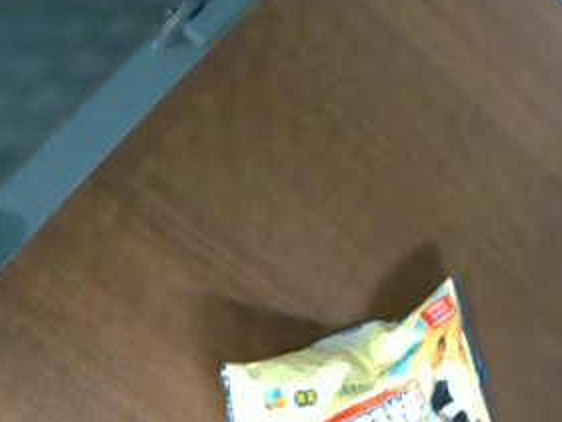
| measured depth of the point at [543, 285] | 57.1 centimeters |
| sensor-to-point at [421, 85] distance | 56.2 centimeters |
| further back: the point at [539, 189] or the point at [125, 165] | the point at [539, 189] |
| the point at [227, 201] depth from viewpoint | 49.7 centimeters |
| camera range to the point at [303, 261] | 50.8 centimeters |
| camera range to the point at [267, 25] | 52.8 centimeters |
